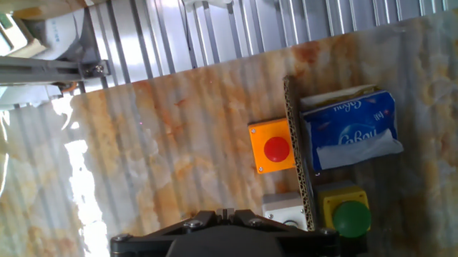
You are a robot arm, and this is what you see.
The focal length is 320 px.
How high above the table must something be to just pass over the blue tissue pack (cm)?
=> 8.9 centimetres.
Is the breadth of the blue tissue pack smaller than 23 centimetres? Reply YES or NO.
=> YES.
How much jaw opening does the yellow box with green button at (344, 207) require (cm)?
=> 7.5 centimetres.
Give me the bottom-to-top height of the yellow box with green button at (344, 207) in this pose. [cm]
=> 9.2 centimetres.
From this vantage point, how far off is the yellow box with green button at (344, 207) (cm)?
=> 51.4 centimetres.
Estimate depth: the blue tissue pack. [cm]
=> 49.5 centimetres.
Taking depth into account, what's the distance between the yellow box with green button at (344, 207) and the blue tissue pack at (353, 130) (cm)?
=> 12.3 centimetres.
